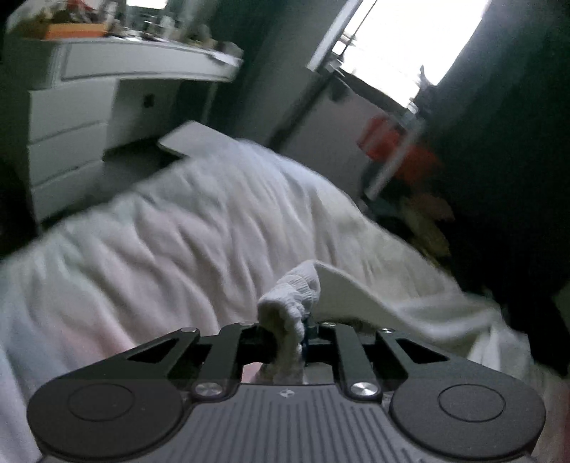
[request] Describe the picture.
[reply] A black gripper holds a bunched-up part of a large pale cloth in a dim, blurry room with white drawers and a bright area at the top.
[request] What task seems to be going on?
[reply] A gripper seems to be grasping and moving a piece of white fabric, perhaps to spread or fold it.
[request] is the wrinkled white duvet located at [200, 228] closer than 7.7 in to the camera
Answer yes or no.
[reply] no
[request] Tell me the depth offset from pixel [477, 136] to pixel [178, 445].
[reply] -43 in
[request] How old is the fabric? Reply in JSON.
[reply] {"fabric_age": null, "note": "can't tell from the photo"}
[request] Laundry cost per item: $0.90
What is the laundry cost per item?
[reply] $0.90 per item
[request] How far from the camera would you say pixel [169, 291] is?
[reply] 10 in
